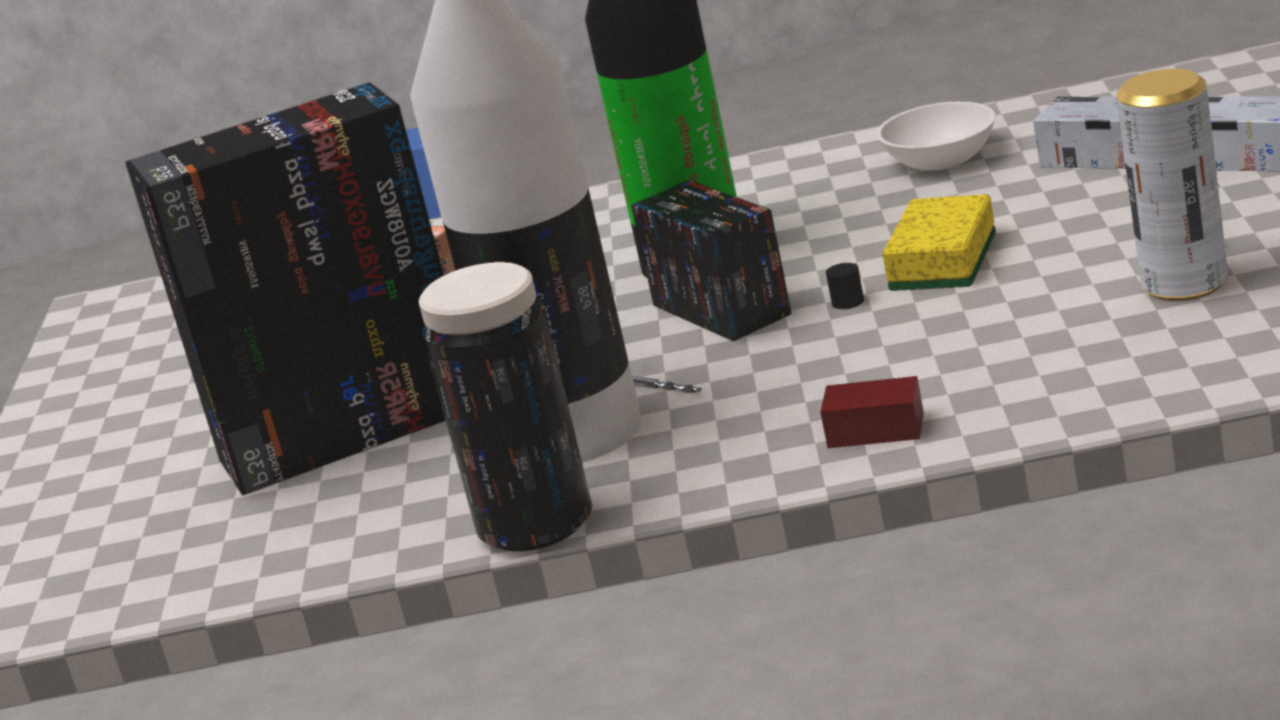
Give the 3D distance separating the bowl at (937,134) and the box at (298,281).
1.8 feet
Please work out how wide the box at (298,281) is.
0.5 feet
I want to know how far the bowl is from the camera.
5.9 feet
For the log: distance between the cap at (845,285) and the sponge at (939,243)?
0.2 feet
